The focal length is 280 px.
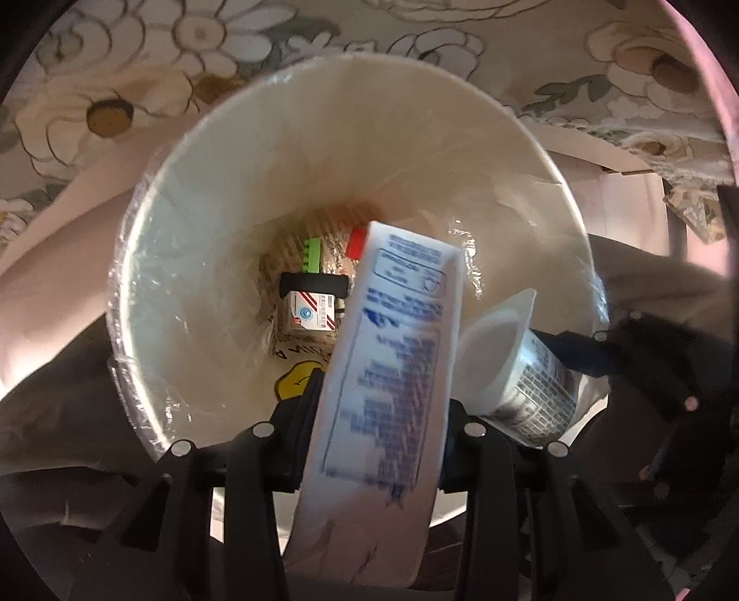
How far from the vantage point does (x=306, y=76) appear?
8.1 centimetres

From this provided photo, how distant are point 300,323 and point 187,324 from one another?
0.20 metres

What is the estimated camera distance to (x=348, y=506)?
0.06 m

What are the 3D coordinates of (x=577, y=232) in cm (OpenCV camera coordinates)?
(11.3, -4.1, 12.2)

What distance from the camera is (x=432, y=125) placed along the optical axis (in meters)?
0.12

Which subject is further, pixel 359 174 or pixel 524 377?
pixel 359 174

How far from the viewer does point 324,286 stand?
0.34m

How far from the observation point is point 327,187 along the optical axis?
0.23m

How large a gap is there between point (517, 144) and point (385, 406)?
0.434 feet

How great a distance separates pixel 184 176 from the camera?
0.08 m

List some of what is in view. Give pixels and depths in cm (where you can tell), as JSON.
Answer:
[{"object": "white bin", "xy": [208, 222], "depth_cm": 12.0}, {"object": "white carton", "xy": [393, 333], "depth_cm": 8.5}, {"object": "small box", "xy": [307, 315], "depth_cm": 32.3}, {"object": "flower-patterned cloth", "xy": [116, 93]}]

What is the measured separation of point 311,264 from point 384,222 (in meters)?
0.10

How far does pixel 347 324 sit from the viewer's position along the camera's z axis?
84 millimetres

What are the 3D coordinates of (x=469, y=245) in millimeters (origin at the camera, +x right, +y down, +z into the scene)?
(76, -48, 210)

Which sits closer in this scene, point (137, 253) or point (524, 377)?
point (137, 253)

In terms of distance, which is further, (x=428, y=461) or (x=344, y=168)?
(x=344, y=168)

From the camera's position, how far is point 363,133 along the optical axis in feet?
0.46

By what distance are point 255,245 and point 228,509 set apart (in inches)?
9.44
